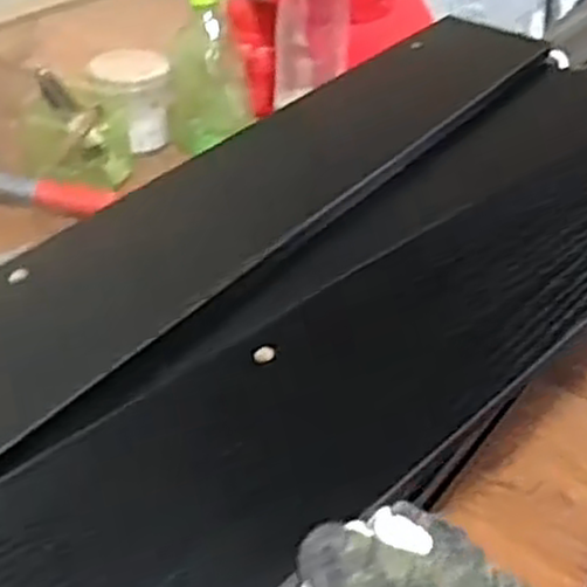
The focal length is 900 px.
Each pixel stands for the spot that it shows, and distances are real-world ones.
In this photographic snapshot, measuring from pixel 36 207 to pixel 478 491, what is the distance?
47.7cm

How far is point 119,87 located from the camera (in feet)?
2.964

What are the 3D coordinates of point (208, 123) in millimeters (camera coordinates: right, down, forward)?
(-87, -177, 930)

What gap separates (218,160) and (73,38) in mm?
659

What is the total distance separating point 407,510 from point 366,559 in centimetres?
4.7

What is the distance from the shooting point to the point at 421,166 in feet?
1.828

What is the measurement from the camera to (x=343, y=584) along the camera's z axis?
30.7cm

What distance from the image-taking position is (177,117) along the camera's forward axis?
93.9 cm

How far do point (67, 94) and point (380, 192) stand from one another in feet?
1.549

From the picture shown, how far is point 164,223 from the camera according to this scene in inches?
25.25

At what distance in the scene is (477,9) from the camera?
153.3 cm

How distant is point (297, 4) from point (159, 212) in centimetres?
30.8

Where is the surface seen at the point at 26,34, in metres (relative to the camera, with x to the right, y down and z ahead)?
(-0.355, -0.347, 1.212)

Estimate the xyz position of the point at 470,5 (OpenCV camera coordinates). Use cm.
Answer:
(31.3, -51.2, 153.9)

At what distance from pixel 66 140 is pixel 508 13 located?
941 mm

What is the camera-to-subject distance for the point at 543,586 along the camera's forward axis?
56.0 cm

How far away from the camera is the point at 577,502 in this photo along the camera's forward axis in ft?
2.008

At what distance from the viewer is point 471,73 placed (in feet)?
2.444
